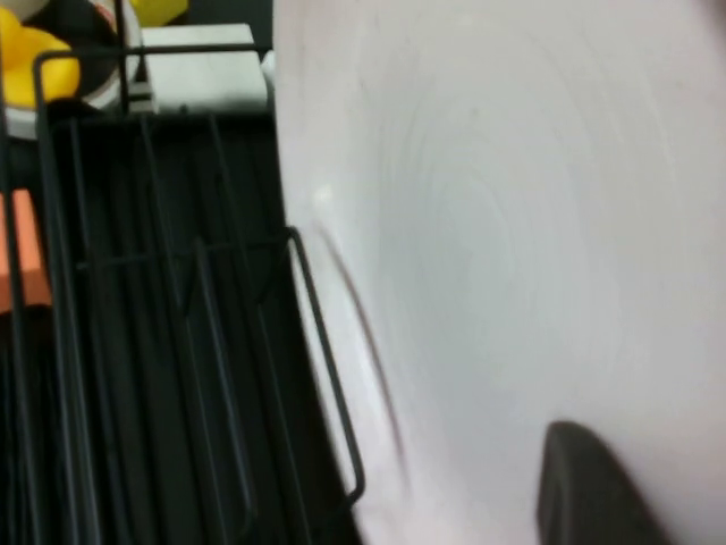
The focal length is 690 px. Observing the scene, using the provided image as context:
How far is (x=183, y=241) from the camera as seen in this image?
11.60 inches

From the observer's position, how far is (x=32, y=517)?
243 millimetres

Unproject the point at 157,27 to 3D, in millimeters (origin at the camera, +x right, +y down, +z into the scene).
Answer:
(-104, -133, 354)

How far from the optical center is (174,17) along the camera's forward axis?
359 millimetres

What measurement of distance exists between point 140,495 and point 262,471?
4.4 centimetres

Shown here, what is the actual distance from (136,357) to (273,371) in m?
0.054

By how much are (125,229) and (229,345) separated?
0.068m

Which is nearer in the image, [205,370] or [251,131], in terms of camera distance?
[205,370]

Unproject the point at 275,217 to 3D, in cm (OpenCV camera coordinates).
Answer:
(-3.8, -3.2, 30.8)

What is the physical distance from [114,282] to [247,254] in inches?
2.19

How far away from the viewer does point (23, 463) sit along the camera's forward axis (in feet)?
0.827

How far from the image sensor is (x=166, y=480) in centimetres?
25.5

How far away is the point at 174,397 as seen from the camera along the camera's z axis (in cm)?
26.8

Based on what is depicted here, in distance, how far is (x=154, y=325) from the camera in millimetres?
278

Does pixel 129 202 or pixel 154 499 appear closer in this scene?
pixel 154 499

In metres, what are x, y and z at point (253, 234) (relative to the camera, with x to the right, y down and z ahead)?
(-0.047, -0.024, 0.302)

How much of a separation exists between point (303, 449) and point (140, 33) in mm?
200

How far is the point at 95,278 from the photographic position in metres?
0.276

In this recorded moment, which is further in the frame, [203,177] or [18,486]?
[203,177]

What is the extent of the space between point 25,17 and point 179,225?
131 mm

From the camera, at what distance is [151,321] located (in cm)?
27.8
